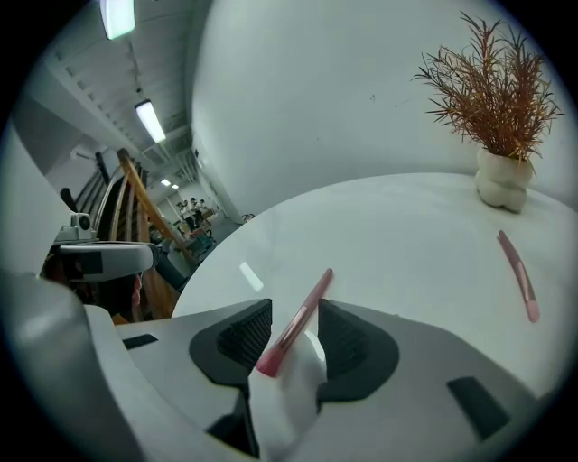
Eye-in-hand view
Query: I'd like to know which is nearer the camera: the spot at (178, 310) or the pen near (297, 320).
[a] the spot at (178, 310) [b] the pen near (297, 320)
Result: b
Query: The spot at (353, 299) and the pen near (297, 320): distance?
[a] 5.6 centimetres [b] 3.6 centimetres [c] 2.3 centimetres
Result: a
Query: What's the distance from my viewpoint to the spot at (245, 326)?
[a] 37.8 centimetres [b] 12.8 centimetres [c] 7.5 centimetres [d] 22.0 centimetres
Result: c
